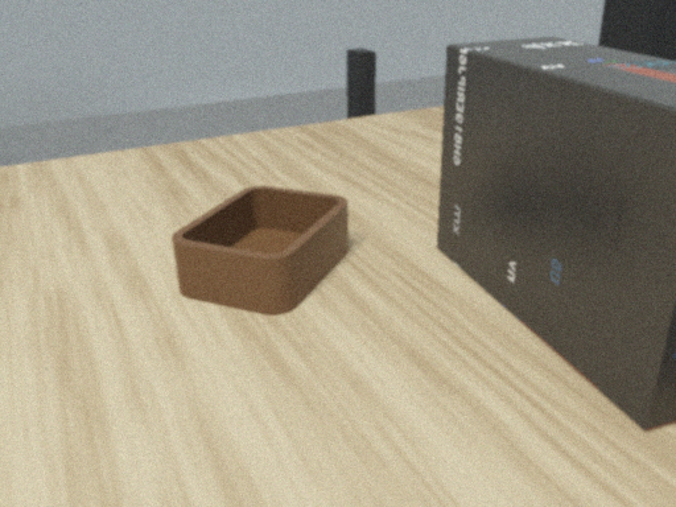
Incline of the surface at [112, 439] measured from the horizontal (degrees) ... 0
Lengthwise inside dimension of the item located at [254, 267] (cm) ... 6
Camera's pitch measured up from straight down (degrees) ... 64
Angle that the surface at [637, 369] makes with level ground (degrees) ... 90
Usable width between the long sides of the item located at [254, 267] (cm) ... 5
